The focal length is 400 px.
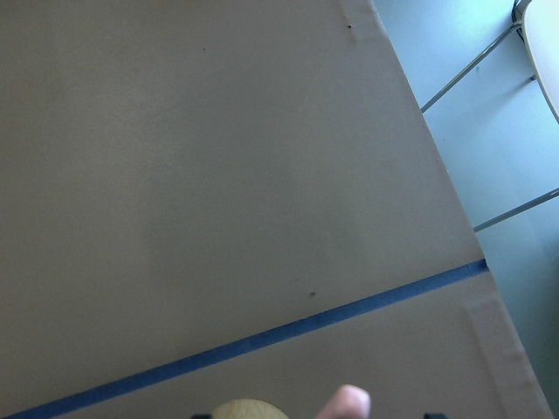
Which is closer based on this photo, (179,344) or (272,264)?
(179,344)

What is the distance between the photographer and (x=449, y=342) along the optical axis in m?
0.30

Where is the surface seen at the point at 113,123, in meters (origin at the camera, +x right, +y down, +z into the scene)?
(-0.134, -0.068, 0.324)

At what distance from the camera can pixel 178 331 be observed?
0.29 m

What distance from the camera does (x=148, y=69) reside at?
13.39 inches

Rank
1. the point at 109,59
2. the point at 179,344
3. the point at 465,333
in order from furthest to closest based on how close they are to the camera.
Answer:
1. the point at 109,59
2. the point at 465,333
3. the point at 179,344

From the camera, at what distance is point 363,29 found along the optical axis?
0.37m

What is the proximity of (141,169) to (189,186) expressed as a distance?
0.130ft

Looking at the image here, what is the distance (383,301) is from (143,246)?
185mm

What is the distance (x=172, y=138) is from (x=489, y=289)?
10.98 inches

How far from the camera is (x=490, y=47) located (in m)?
1.03

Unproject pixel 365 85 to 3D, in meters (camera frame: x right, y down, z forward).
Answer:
(0.075, -0.108, 0.356)

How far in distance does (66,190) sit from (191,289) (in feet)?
0.40

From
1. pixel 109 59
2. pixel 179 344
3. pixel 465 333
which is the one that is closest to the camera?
pixel 179 344

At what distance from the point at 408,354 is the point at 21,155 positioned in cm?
33.0

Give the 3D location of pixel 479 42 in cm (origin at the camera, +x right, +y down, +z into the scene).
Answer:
(73.6, -61.3, 148.7)

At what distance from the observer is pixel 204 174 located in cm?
32.0

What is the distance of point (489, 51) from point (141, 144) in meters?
1.03

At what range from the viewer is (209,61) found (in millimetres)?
348

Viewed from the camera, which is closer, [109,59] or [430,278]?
[430,278]

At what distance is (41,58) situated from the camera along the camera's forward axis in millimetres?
334

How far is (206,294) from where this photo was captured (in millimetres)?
296

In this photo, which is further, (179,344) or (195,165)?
(195,165)
